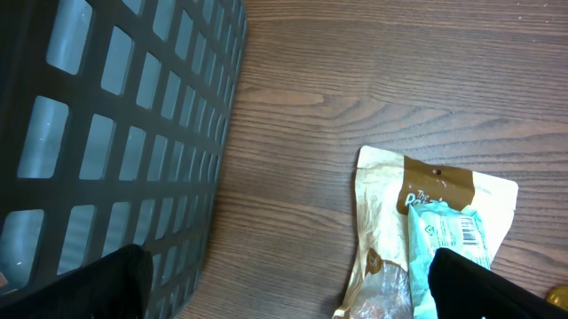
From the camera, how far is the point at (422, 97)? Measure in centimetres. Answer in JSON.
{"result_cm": 30.2}
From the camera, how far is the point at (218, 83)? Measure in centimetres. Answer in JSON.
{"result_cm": 24.8}
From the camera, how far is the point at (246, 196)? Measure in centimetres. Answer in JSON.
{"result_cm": 32.0}
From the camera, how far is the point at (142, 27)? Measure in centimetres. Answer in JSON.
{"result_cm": 13.0}
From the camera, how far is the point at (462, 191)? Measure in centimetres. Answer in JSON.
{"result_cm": 27.6}
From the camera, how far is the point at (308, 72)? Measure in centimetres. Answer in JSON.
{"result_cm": 32.3}
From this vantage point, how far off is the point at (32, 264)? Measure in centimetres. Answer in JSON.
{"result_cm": 9.3}
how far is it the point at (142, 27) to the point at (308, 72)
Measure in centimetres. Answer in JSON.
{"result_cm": 21.7}
